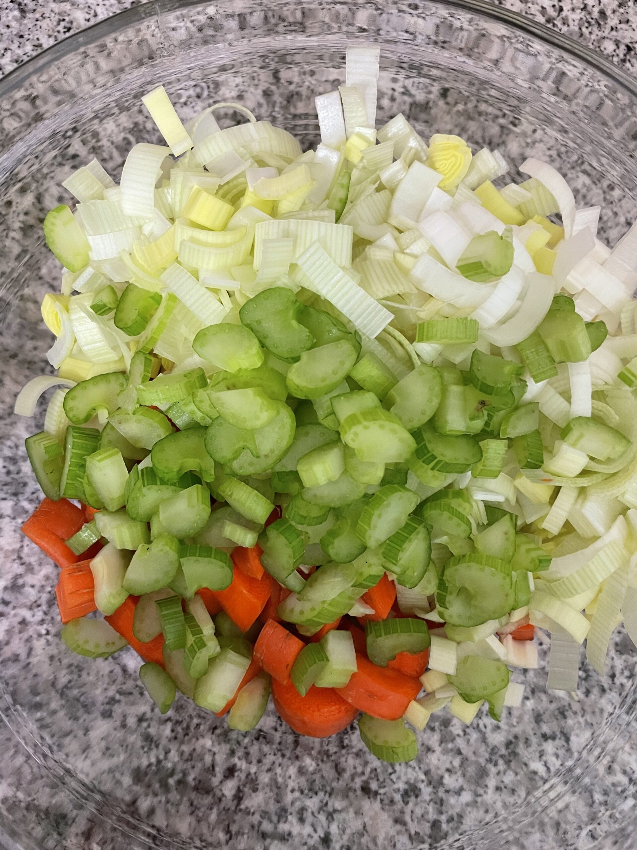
Operator: Work out how long the white leek slice seen at [606, 617] is.
(A) 4 centimeters (B) 3 centimeters (C) 6 centimeters
Robot: A
Operator: Estimate the actual length of the sliced carrot seen at [313, 710]. Use cm. No need to be exact.
Robot: 3 centimeters
Operator: Measure how far the white leek slice seen at [606, 617] and the sliced carrot seen at [313, 710] are from each other.
(A) 34 centimeters (B) 6 centimeters (C) 11 centimeters (D) 19 centimeters
Robot: C
